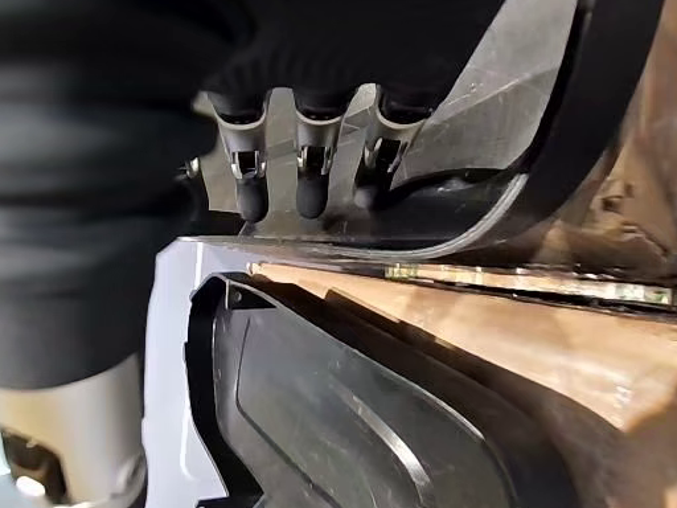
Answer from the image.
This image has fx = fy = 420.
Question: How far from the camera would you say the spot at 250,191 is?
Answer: about 17.0 cm

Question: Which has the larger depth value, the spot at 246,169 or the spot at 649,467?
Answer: the spot at 246,169

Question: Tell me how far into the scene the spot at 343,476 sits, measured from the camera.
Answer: about 18.3 cm

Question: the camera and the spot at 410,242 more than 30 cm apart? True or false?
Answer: false

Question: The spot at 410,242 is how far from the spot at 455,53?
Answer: about 6.9 cm

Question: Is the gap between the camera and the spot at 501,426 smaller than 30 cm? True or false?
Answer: true

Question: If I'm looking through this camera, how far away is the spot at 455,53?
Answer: about 8.0 cm

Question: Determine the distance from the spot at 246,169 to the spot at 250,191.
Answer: about 1.2 cm

